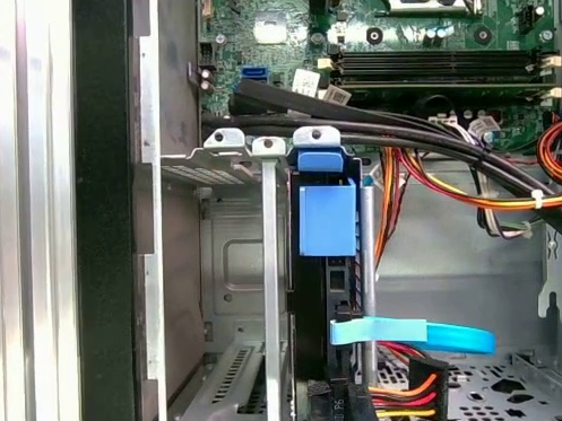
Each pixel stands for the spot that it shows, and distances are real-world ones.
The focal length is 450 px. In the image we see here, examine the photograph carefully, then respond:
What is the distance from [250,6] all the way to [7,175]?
8.50 inches

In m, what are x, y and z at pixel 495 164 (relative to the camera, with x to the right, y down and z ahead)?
(0.118, -0.026, 0.238)

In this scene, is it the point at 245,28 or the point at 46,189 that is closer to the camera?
the point at 245,28

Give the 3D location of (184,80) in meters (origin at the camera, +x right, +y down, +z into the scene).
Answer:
(-0.061, -0.083, 0.292)

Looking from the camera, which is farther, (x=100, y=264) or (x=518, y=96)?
(x=518, y=96)

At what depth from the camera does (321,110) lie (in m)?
0.24

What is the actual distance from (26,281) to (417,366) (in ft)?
0.97

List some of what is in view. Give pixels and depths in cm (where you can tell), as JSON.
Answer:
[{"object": "disk", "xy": [326, 289], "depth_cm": 17.1}, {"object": "light blue data cable", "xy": [413, 338]}]

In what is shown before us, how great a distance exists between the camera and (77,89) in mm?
157

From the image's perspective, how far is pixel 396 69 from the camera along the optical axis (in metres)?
0.30

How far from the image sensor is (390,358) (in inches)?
12.02

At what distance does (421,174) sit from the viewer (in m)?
0.24

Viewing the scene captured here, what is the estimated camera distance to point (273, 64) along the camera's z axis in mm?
312

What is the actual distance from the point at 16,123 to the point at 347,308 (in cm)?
29.9

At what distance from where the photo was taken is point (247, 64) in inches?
12.32

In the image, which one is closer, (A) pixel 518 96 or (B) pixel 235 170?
(B) pixel 235 170

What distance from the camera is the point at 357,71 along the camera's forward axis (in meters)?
0.30

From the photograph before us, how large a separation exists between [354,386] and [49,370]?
28.2 cm
